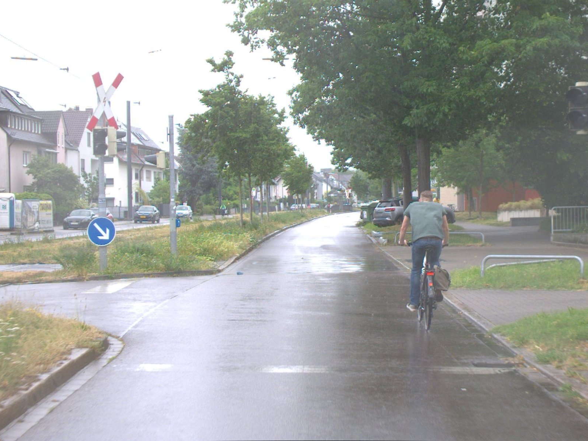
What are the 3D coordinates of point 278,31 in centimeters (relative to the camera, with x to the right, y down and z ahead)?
(-54, -643, 4313)

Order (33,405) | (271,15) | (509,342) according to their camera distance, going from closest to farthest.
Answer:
(33,405), (509,342), (271,15)

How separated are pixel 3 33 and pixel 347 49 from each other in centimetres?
2259

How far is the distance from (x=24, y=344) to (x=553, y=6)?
32.8 m

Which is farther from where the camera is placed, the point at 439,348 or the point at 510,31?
the point at 510,31

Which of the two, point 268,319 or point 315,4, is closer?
point 268,319

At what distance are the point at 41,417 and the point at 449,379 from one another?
22.4ft

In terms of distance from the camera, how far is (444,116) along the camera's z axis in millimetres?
41790

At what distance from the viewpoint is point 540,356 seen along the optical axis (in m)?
12.7

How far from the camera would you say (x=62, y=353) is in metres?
11.7

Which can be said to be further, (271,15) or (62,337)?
(271,15)

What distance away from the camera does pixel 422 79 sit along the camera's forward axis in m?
43.1

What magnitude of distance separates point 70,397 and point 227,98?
4167 centimetres

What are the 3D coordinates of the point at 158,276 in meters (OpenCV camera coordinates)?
(-2.74, 1.14, 25.59)

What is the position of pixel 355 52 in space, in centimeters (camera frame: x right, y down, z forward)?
(207, -565, 4258)

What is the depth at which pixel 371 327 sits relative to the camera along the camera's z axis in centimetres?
1532

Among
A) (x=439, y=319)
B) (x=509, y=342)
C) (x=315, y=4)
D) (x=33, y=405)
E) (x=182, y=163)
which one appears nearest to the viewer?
(x=33, y=405)

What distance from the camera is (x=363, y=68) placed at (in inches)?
1690

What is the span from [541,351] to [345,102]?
4078cm

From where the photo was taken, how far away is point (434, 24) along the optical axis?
44.6 m

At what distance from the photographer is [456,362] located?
49.4 ft

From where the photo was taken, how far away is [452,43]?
40.5 m

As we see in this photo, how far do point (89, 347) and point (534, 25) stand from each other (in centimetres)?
2979
